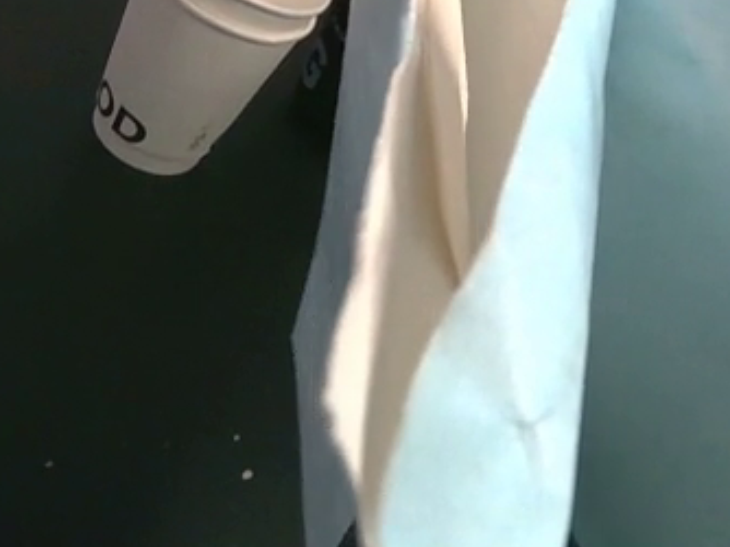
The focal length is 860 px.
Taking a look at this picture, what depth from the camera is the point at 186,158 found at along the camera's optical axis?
1.513ft

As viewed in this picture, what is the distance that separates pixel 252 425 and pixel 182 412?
3.2cm

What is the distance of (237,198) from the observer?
1.590 feet

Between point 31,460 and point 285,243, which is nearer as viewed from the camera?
point 31,460

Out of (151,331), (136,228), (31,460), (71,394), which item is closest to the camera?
(31,460)

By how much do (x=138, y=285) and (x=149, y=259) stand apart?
1.8 centimetres

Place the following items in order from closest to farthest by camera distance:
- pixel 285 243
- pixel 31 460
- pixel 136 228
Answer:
pixel 31 460 < pixel 136 228 < pixel 285 243

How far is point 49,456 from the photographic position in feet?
1.120

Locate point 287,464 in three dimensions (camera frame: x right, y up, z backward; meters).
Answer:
(-0.033, -0.083, -0.393)

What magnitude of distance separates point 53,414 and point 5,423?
18mm

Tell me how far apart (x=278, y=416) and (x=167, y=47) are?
0.177 metres

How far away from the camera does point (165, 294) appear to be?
41.7 centimetres

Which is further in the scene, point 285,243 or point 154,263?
point 285,243

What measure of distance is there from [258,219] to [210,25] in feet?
0.422

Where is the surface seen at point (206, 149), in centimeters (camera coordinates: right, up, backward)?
(-8.4, 6.6, -46.4)

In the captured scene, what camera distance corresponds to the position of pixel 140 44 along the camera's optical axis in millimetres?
407

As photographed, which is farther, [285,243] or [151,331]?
[285,243]

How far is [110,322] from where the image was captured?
0.391m

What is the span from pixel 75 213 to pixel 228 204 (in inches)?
3.35

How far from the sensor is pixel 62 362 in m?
0.367

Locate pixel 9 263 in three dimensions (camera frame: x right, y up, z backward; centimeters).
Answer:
(-15.1, 0.5, -38.4)

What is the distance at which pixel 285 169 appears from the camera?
1.713 feet

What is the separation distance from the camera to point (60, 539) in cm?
32.5
